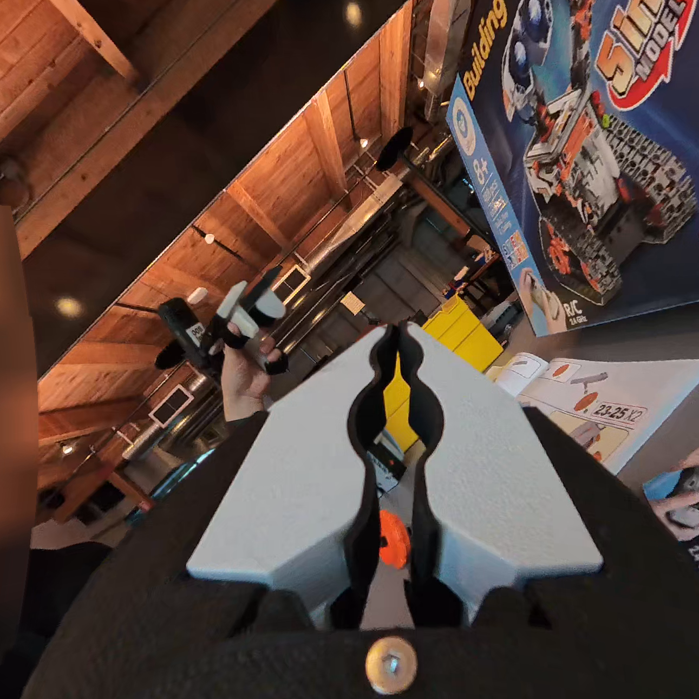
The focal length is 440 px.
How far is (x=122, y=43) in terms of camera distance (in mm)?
3114

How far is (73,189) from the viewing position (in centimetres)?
318.1

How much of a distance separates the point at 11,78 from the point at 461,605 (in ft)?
12.05

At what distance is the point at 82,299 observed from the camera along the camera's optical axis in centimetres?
325.3

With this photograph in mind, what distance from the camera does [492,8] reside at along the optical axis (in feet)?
0.86

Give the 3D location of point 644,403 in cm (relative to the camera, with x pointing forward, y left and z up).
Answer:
(19.9, -14.8, -2.8)

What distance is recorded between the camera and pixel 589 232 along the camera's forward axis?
24.4 centimetres

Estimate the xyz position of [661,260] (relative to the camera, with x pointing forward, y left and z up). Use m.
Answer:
(0.196, -0.154, 0.043)

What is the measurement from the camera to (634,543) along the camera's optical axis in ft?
0.20

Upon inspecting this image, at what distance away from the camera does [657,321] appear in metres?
0.26

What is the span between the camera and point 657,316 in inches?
10.34

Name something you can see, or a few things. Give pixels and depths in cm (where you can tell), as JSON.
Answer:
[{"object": "instruction sheet", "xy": [612, 393], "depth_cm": 23.2}, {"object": "orange gear", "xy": [392, 539]}, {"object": "yellow bin", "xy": [465, 337], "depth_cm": 57.7}]
